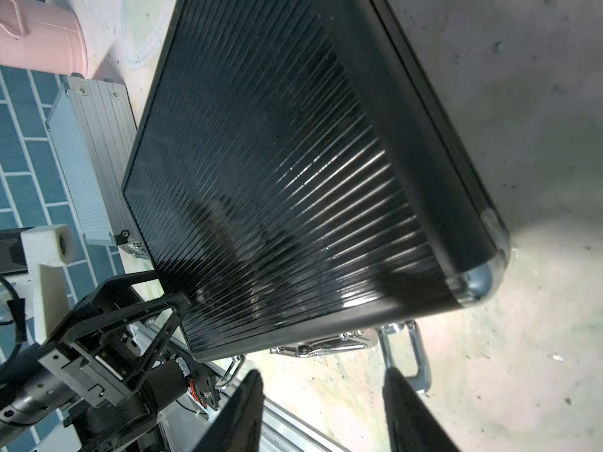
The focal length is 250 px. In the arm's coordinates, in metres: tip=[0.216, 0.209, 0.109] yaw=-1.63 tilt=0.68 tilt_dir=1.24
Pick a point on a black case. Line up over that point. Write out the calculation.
Black case: pixel (311, 208)
Where the gripper would land: (360, 326)
Gap right in the picture ≈ -0.030 m
Gap up in the picture ≈ 0.049 m
Picture right, in the arm's axes = (cos(yaw), sin(yaw)) = (cos(-1.63), sin(-1.63)) = (-0.059, -0.998)
Picture up, in the arm's axes = (-sin(yaw), cos(yaw)) = (0.998, -0.059)
Move = gap right · picture right + gap up · picture up = -0.030 · (-0.059, -0.998) + 0.049 · (0.998, -0.059) = (0.051, 0.027) m
Goal = tip + move = (0.216, 0.209) + (0.051, 0.027) = (0.267, 0.236) m
Distance to move = √(0.051² + 0.027²) = 0.058 m
Lined up before moving (within 0.02 m)? 0.058 ≥ 0.02, so no
